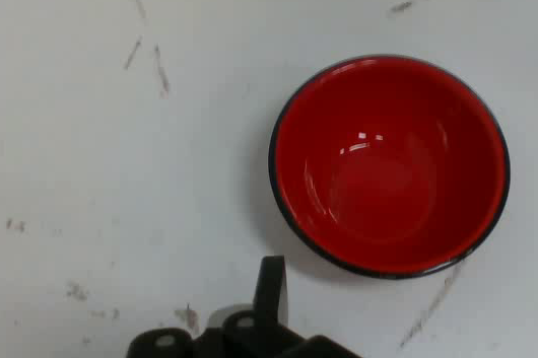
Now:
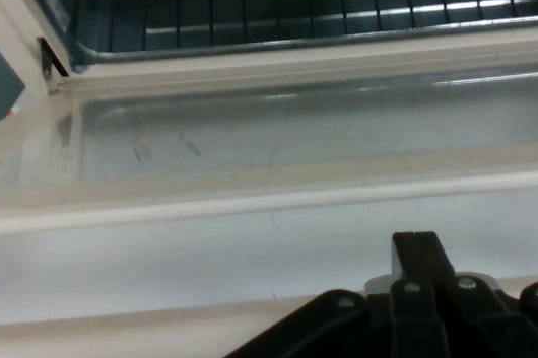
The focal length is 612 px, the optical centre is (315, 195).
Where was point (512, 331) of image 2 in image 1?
on the gripper
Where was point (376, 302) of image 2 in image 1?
on the gripper
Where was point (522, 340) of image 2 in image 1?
on the gripper
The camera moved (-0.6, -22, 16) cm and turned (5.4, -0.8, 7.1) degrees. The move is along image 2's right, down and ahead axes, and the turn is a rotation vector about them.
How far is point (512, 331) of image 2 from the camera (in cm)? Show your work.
Match in image 1: it moves with the camera, so can't triangulate
Depth by eye ~ 12.0 cm
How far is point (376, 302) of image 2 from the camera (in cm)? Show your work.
Match in image 1: it moves with the camera, so can't triangulate
Depth by eye ~ 14.8 cm
